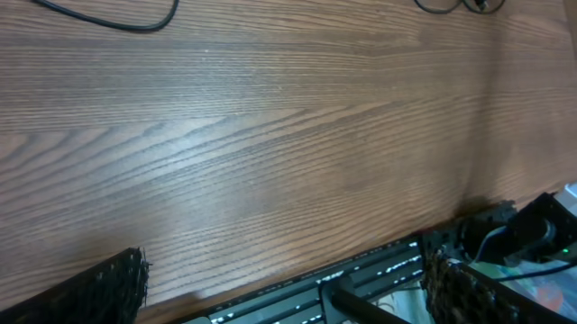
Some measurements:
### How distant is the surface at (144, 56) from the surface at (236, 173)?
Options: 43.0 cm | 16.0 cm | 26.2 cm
16.0 cm

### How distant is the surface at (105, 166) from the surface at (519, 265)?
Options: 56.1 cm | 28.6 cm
56.1 cm

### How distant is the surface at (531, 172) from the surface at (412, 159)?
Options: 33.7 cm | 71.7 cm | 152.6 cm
33.7 cm

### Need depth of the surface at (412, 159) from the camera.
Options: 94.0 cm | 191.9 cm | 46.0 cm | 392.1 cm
46.0 cm

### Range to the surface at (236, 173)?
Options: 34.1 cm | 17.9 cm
34.1 cm

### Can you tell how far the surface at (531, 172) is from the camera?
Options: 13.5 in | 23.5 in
23.5 in

